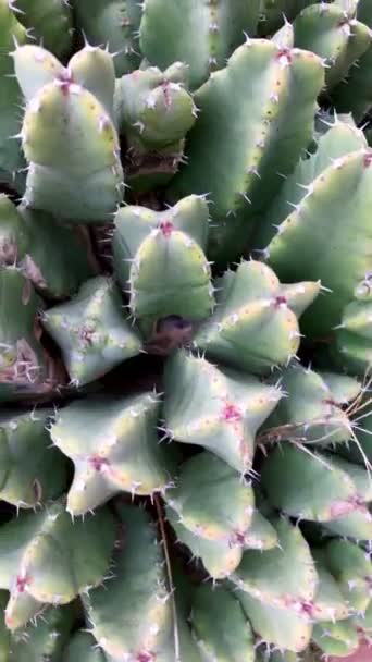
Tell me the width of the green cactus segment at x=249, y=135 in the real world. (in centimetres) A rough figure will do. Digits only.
5

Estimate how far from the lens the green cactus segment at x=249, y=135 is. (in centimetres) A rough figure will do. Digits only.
53

